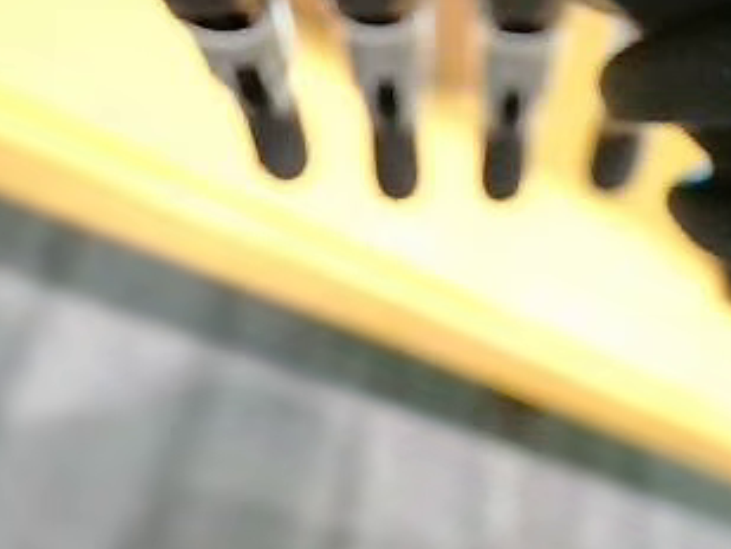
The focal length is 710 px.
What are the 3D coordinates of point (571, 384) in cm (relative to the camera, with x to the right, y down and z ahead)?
(13.1, 7.0, 43.9)

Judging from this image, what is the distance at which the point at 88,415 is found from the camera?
44.4cm

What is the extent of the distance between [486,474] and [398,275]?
24.4 cm

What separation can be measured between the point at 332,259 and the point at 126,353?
177 millimetres

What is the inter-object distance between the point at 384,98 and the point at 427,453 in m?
0.437

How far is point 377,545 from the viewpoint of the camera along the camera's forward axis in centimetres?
48.7

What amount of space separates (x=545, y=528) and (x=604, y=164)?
1.565 feet

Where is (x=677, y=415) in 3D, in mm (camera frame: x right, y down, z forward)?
(209, 94, 457)

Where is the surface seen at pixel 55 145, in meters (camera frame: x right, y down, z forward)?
(-0.138, -0.057, 0.338)

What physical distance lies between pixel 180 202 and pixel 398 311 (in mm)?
128

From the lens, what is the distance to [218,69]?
12.9cm

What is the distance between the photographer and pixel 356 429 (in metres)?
0.523

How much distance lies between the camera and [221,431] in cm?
47.7

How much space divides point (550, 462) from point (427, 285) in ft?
0.915

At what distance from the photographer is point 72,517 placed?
41.2cm

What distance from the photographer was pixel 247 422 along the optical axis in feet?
1.602

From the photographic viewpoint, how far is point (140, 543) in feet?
1.383

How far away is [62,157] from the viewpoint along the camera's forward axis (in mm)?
341
